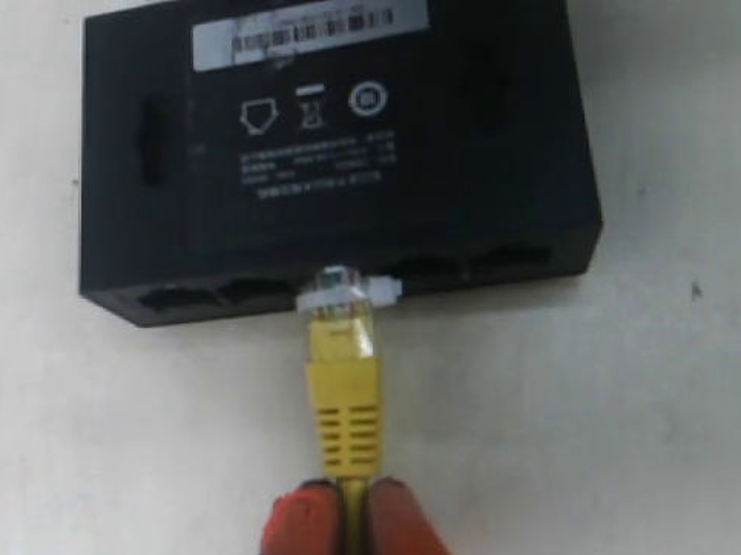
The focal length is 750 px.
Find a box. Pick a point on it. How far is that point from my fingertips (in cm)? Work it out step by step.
Where the fingertips would meet: at (356, 535), depth ≈ 12.0 cm
Box: at (332, 140), depth ≈ 11.8 cm
Forward = object depth - fingertip depth = 11.8 - 12.0 = -0.2 cm
Right of the fingertips ≈ -0.4 cm
Down from the fingertips ≈ -6.2 cm
Straight-line distance = √(forward² + right² + down²) = √((-0.2)² + (-0.4)² + (-6.2)²) = 6.2 cm
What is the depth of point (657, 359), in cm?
12.7
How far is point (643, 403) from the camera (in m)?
0.126
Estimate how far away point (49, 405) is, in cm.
14.6
